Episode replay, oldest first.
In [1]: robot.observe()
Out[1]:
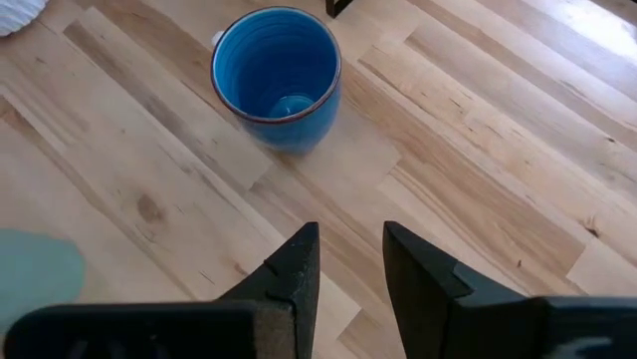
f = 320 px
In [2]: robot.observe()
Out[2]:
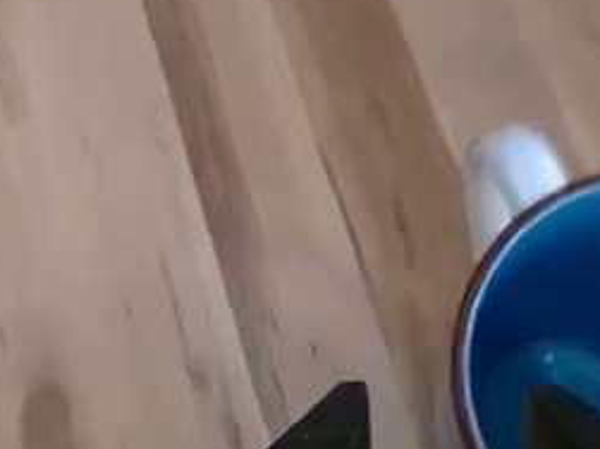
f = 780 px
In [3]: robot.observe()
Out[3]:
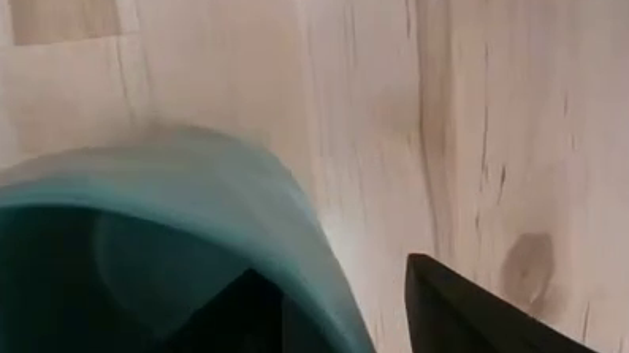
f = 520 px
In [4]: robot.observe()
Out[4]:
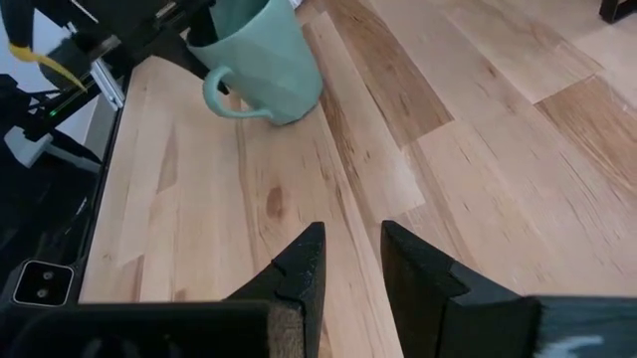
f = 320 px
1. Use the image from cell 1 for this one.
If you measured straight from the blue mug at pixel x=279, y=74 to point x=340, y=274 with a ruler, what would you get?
7.1 inches.
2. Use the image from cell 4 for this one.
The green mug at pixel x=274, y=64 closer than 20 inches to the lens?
Yes.
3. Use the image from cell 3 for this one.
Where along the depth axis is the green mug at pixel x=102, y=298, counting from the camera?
6.2 inches.
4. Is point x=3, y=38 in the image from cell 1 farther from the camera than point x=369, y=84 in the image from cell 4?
Yes.
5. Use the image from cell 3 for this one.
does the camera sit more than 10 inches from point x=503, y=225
No.
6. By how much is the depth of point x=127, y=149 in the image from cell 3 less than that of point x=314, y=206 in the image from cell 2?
4.8 inches.
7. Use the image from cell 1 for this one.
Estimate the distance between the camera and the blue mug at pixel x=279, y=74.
11.0 inches.
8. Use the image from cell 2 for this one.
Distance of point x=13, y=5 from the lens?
12.0 inches.
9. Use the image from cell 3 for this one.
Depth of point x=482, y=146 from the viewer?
6.2 inches.
